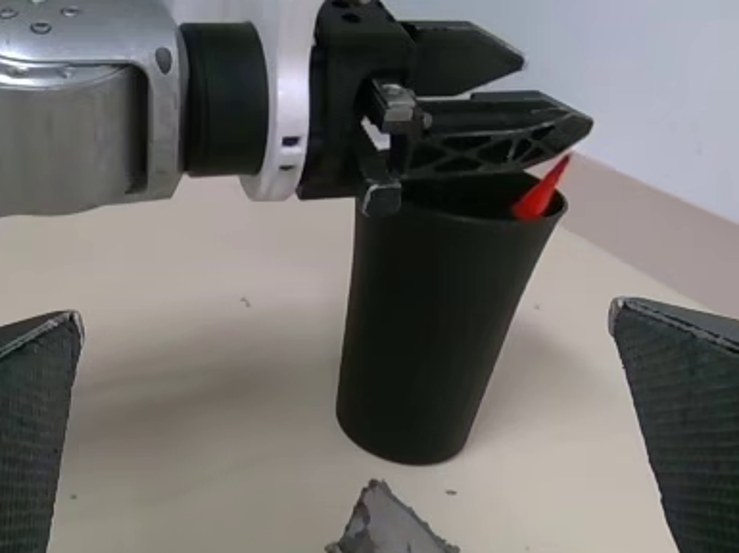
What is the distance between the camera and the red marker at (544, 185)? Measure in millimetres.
283
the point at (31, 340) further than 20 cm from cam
nope
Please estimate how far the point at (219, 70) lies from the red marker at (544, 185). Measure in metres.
0.129
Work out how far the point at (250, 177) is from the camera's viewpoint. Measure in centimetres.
23.7
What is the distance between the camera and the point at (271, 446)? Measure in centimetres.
31.9
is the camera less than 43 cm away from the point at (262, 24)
yep
